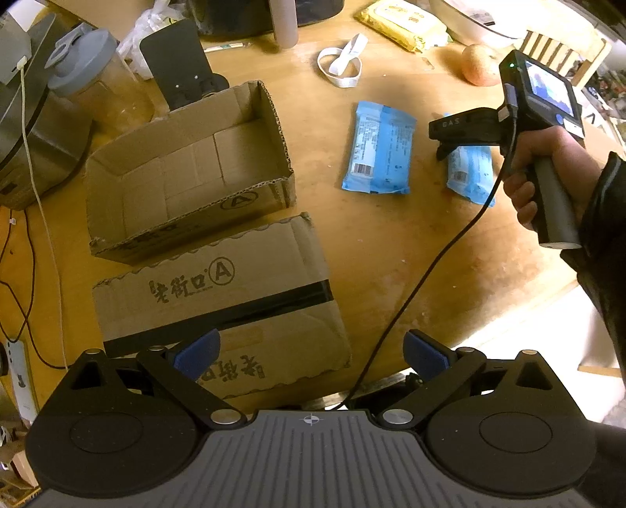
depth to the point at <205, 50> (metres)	0.350
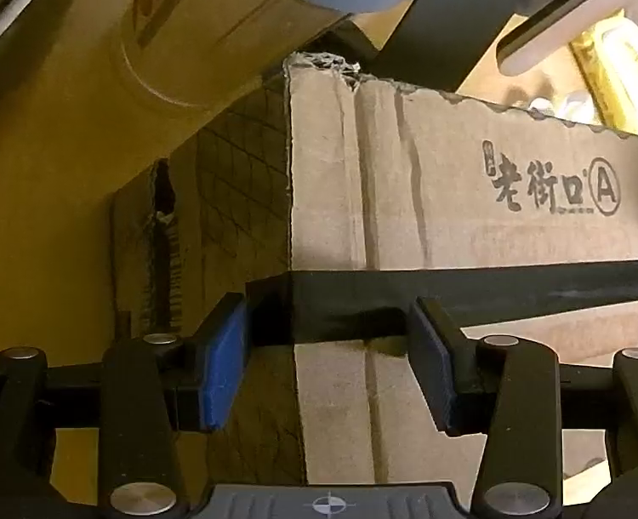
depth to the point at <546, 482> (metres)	0.066
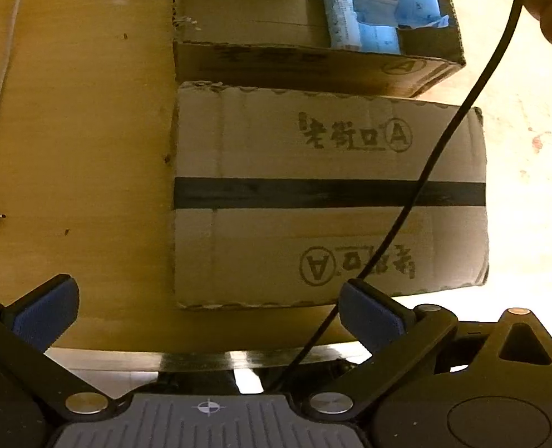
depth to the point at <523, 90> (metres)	0.412
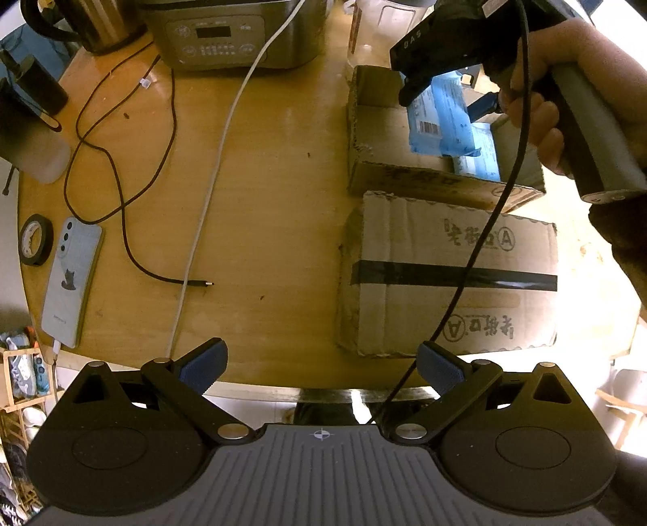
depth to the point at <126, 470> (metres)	0.040
